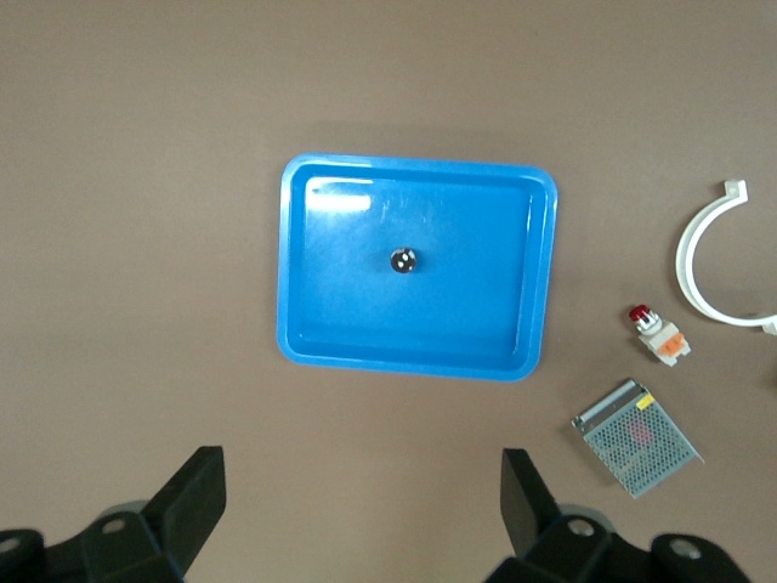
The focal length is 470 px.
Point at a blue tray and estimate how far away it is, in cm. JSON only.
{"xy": [317, 328], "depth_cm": 62.4}
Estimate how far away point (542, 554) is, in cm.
9.3
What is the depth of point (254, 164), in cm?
59.8
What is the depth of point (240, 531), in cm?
67.6
